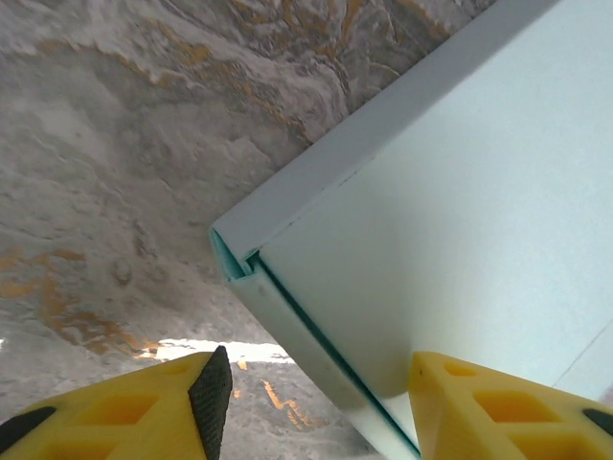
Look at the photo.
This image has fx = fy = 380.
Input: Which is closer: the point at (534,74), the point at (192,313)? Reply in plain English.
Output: Of the point at (534,74) and the point at (192,313), the one in front from the camera's view is the point at (534,74).
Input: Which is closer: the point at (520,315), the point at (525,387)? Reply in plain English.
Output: Of the point at (520,315) and the point at (525,387), the one in front from the camera's view is the point at (525,387).
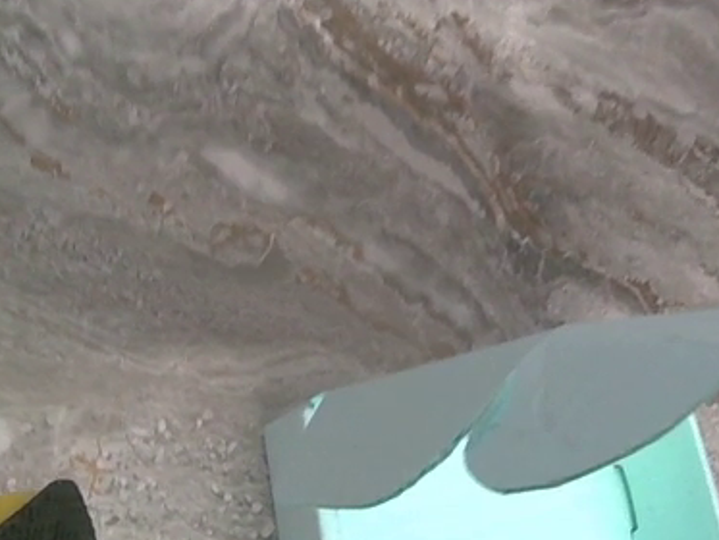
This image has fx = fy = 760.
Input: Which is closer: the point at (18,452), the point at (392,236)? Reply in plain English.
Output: Of the point at (18,452) and the point at (392,236), the one in front from the camera's view is the point at (18,452).
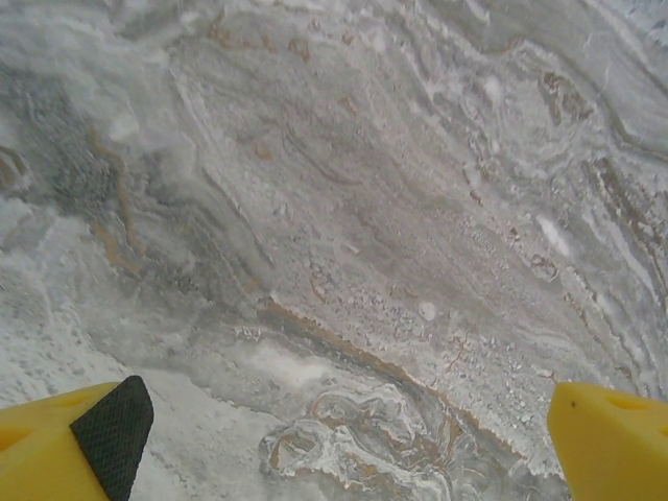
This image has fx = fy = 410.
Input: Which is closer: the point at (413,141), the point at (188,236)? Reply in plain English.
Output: Of the point at (413,141) and the point at (188,236), the one in front from the camera's view is the point at (188,236).
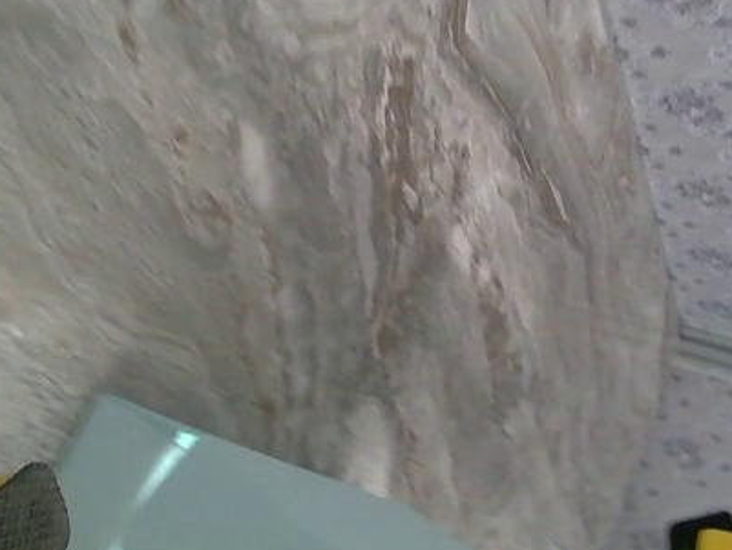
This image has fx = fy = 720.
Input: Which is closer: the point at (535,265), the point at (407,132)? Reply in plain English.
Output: Of the point at (535,265) and the point at (407,132), the one in front from the camera's view is the point at (407,132).
